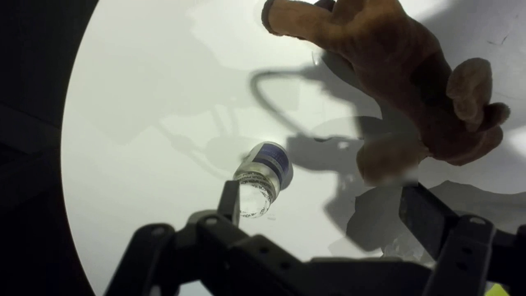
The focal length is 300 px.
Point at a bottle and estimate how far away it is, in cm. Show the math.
Pixel: (261, 172)
Edges: (237, 169), (279, 190)
Apparent size = sqrt((279 - 237)^2 + (190 - 169)^2) = 47 px
Real size: about 4.4 cm
Distance from the camera = focal length * real size / apparent size = 300 * 4.4 / 47 = 28.1 cm
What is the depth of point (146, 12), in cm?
31.5
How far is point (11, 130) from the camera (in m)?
1.413
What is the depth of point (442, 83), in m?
0.219
